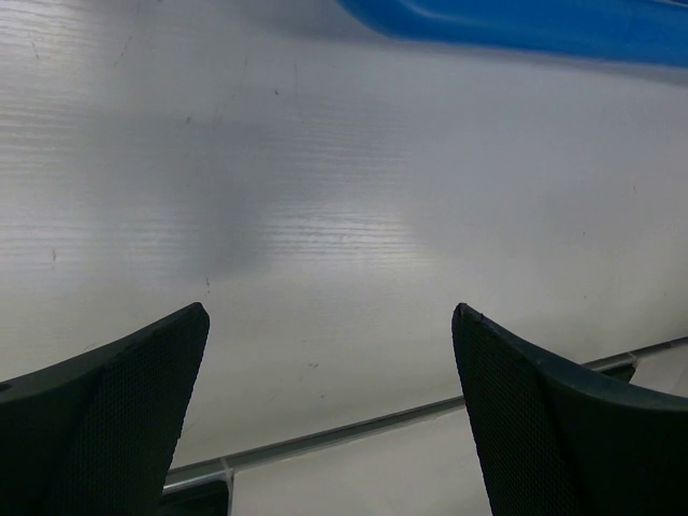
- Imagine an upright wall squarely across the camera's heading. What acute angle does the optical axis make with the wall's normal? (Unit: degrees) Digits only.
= 52
